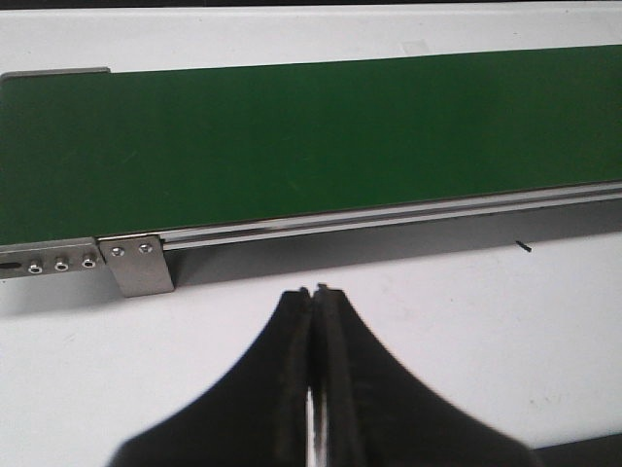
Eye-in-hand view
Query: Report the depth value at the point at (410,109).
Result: 37.0 cm
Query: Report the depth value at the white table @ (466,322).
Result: 34.2 cm
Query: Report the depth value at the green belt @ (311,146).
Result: 33.8 cm
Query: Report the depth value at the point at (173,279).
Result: 34.4 cm
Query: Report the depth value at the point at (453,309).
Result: 34.7 cm
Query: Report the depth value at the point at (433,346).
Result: 32.9 cm
